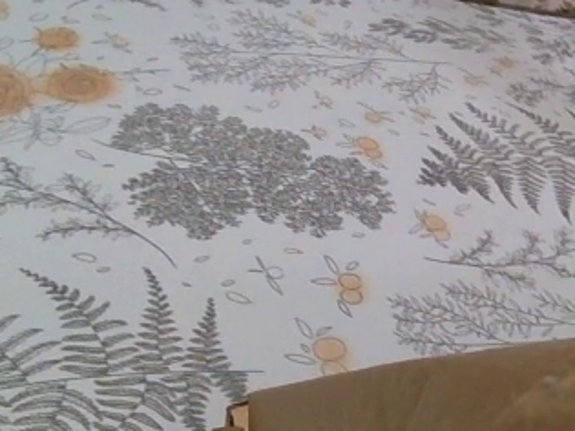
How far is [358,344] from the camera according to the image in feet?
0.905

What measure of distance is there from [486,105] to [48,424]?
11.83 inches

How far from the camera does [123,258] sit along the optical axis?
11.32 inches

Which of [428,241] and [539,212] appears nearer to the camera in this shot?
[428,241]

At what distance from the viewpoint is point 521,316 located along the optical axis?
11.84 inches

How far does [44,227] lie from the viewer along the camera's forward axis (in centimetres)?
29.2

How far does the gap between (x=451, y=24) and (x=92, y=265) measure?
311 mm

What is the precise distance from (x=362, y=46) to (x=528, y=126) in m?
0.112

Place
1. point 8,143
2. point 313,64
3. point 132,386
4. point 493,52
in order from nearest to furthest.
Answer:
point 132,386 → point 8,143 → point 313,64 → point 493,52

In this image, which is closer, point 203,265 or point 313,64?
point 203,265

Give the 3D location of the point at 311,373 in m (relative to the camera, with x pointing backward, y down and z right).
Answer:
(-0.263, 0.059, 0.009)

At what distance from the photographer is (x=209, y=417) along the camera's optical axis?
244mm

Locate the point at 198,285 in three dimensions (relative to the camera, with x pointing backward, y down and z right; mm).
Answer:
(-284, 28, -34)

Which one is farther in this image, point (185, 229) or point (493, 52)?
point (493, 52)

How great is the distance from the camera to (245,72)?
0.394 m

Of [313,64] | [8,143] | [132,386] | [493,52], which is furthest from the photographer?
[493,52]

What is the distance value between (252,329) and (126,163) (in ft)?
0.334

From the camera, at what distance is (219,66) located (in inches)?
15.49

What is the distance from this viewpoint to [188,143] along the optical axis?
344 mm

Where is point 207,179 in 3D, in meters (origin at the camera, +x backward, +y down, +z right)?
(-0.328, -0.015, -0.035)

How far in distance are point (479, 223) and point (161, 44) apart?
0.193 metres

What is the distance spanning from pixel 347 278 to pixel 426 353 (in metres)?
0.046

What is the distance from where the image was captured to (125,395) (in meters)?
0.245
